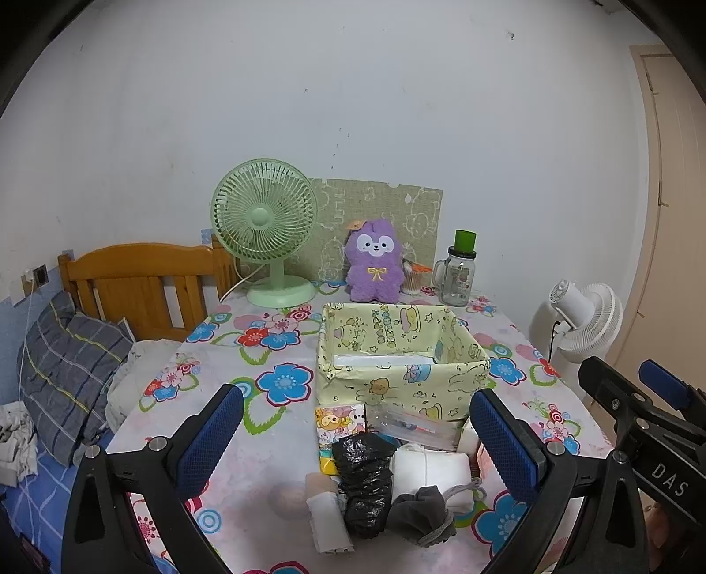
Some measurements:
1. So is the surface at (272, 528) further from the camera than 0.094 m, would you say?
yes
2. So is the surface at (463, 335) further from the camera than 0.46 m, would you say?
no
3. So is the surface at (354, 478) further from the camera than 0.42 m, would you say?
no
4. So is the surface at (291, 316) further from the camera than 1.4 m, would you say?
no
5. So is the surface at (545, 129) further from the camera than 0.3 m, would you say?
yes
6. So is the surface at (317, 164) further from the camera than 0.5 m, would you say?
yes
